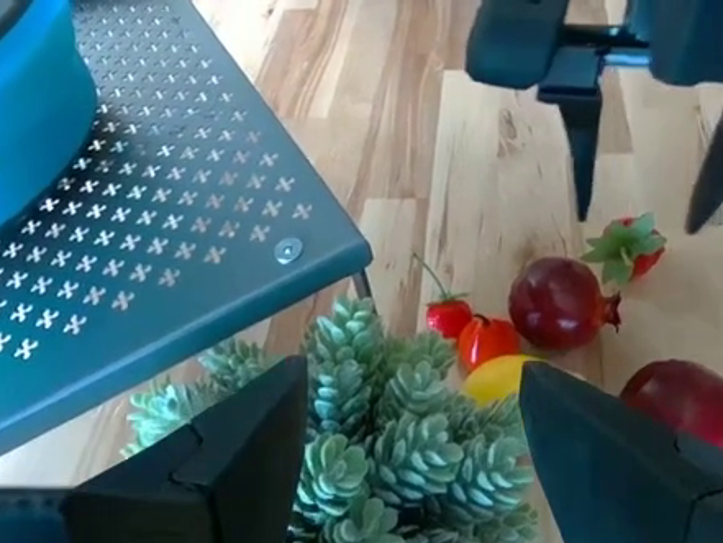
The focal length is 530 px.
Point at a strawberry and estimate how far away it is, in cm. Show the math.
Location: (628, 248)
Edge pixels: (608, 225), (643, 272)
Apparent size = √((643 − 608)² + (272 − 225)²) = 59 px
True size ≈ 3.4 cm
Depth = focal length × true size ÷ apparent size = 530 × 3.4 ÷ 59 = 30.5 cm
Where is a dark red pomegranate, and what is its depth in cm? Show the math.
Location: (563, 309)
Edge pixels: (509, 304), (618, 304)
Apparent size = 618 − 509 = 109 px
True size ≈ 5.6 cm
Depth = focal length × true size ÷ apparent size = 530 × 5.6 ÷ 109 = 27.2 cm
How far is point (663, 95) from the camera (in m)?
0.406
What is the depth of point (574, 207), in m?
0.354
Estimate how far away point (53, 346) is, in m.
0.169
